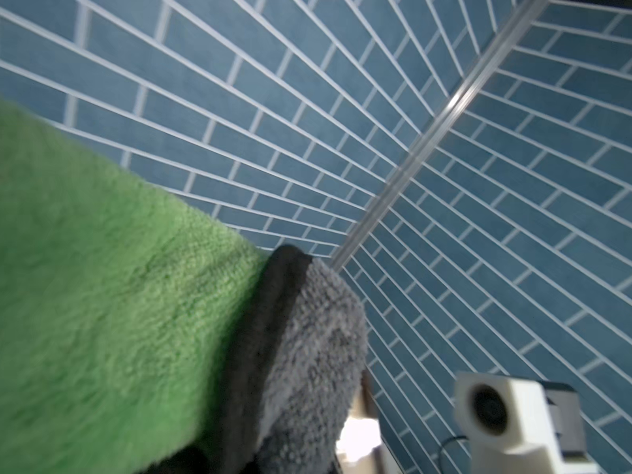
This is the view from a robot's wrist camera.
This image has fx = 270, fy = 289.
[request] Pick the farther one: the spot at (417, 371) or the spot at (215, 49).
[reply] The spot at (417, 371).
[request] For this photo, is the spot at (281, 102) or the spot at (437, 303) closer to the camera?
[reply] The spot at (281, 102).
[request] Tell me which of the spot at (391, 164) and the spot at (249, 111) sits nearer to the lens.
[reply] The spot at (249, 111).
[request] Calculate the distance from the spot at (437, 303) to the spot at (281, 102). A rough figure will do.
[reply] 506 mm.
[request] The spot at (215, 49) is how far from the spot at (499, 335)? A rough figure will do.
[reply] 652 mm.
[request] depth from camera for the spot at (499, 335)
A rough figure will do.
[reply] 541 mm.
[request] Please give distance of the spot at (417, 371) from the spot at (249, 111). A rough figure will do.
[reply] 615 mm.
